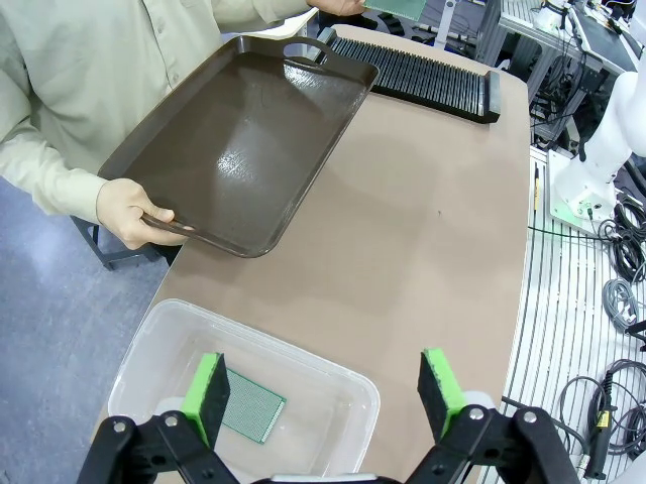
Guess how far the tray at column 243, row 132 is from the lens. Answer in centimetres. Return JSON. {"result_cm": 52.4}
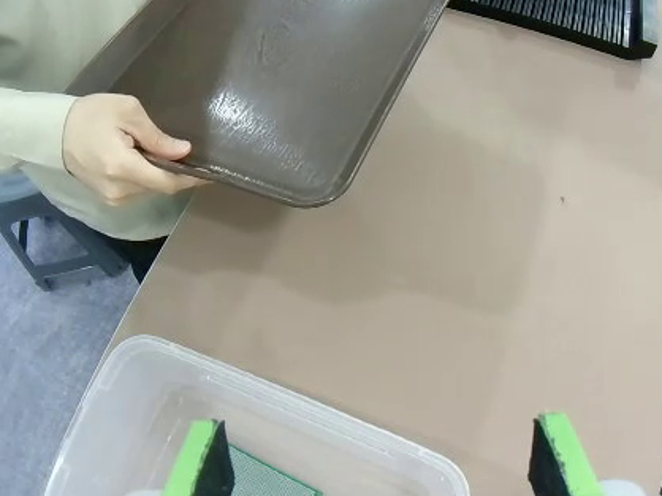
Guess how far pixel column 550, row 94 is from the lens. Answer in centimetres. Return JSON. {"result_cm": 71.1}
